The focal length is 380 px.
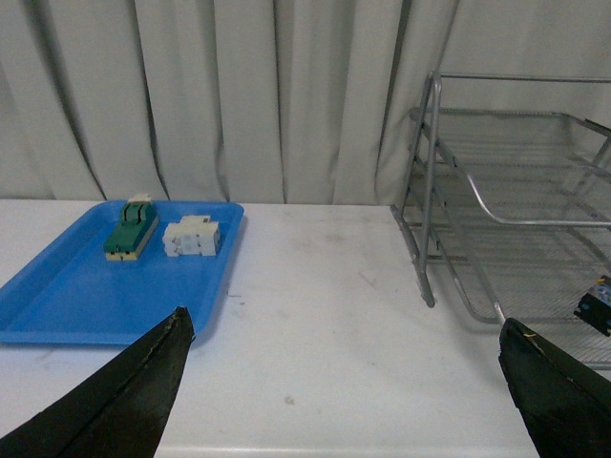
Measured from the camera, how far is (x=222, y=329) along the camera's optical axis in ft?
1.485

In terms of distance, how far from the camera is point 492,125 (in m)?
0.640

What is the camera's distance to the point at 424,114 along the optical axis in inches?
22.23

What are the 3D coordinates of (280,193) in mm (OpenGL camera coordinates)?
(-48, 79, -726)

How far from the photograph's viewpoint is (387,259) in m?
0.592

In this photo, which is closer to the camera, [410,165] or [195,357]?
[195,357]

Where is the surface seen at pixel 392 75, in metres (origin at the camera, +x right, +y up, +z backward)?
(0.141, 0.256, -0.612)

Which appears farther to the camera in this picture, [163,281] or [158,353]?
[163,281]

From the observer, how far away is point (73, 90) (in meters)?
0.612

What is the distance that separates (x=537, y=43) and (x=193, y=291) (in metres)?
0.627

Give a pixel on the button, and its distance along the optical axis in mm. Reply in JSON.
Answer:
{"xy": [598, 305], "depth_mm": 349}

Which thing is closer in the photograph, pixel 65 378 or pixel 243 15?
pixel 65 378

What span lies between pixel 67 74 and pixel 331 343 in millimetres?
586

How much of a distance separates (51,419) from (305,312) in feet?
1.404

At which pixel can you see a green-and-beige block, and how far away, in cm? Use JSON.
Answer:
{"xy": [130, 229], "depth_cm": 58.9}

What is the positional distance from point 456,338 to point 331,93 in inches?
16.46

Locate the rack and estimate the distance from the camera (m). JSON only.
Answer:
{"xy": [425, 191], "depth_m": 0.510}

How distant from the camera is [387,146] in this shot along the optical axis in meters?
0.662

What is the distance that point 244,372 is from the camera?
400 mm

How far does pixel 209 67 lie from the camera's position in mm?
590
